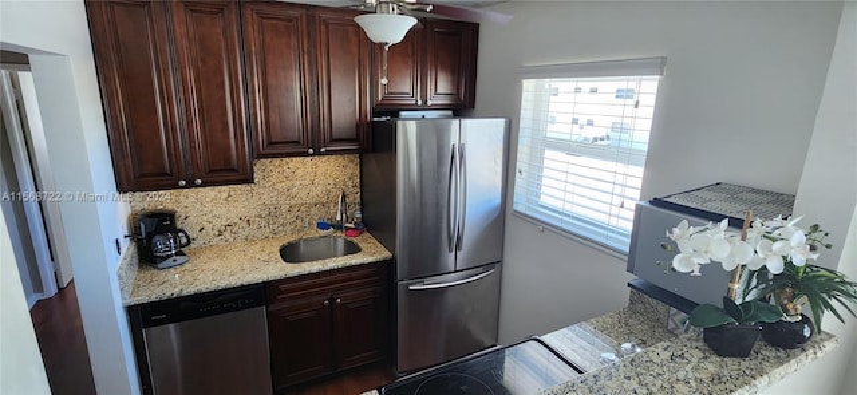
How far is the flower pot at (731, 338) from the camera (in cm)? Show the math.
Endpoints: (702, 333), (759, 337)
Physical size: about 14.6 cm
Size in pixels = sqrt((759 - 702)^2 + (337 - 333)^2) = 57 px
Focal length: about 420 px
Depth = focal length * physical size / size in pixels = 420 * 14.6 / 57 = 107.6 cm
